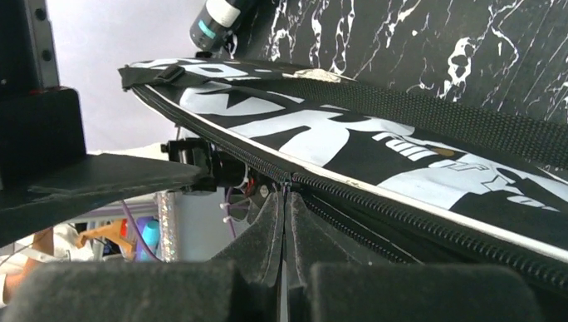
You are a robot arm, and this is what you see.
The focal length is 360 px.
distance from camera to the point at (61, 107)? 7.6 inches
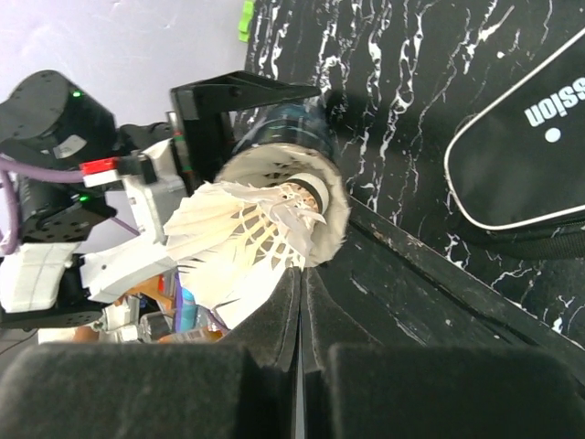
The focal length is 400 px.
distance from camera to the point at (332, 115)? 21.1 inches
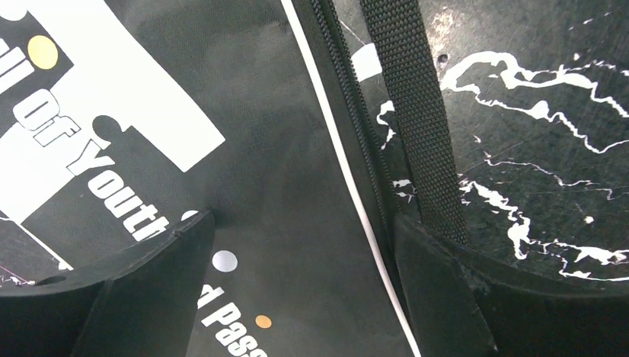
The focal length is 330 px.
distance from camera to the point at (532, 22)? 4.8 inches
